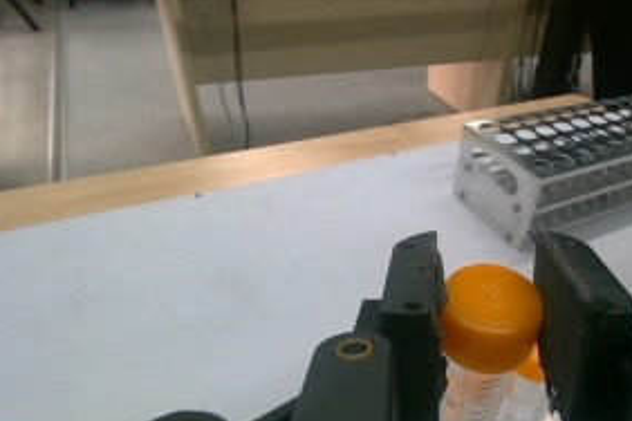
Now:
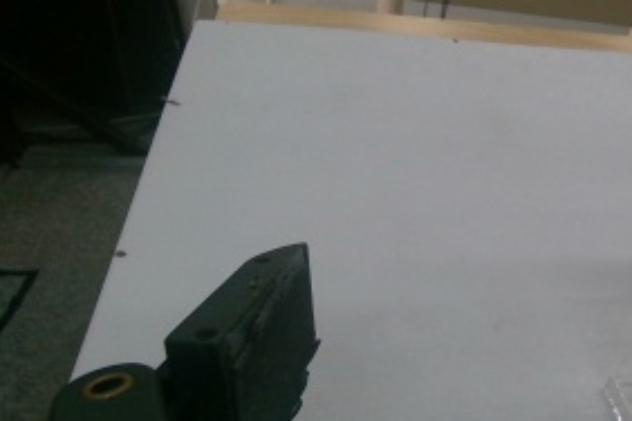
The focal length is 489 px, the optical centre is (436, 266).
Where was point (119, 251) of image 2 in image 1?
out of view
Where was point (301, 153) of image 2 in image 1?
[29, 392]
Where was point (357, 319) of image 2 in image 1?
out of view
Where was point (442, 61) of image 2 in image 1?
[183, 225]
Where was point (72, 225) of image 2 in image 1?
out of view
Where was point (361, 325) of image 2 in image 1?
out of view
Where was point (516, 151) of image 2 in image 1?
[254, 311]
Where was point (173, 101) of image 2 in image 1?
out of view
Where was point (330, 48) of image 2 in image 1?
[62, 245]
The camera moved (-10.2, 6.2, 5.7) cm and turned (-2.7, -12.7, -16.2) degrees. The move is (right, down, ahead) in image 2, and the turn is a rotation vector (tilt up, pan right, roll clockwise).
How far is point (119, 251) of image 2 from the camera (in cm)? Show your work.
Same point in image 1: out of view, so can't triangulate
Estimated depth ≈ 20.3 cm
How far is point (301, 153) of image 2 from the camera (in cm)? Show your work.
Same point in image 1: (29, 392)
Lens distortion: small
Corrected for the turn = (29, 392) rotated by (2.7, 12.7, 16.2) degrees = (174, 265)
Parallax in x = 174 - 301 = -127 px
Pixels from centre = 174 - 436 = -262 px
Depth = (focal length · move right - pixels from centre · move ahead) / parallax = (489 · (-10.2) - (-262) · 5.7) / (-127) = (-4987.8 - (-1493.4)) / (-127) = -3494.4 / (-127) = 27.5 cm
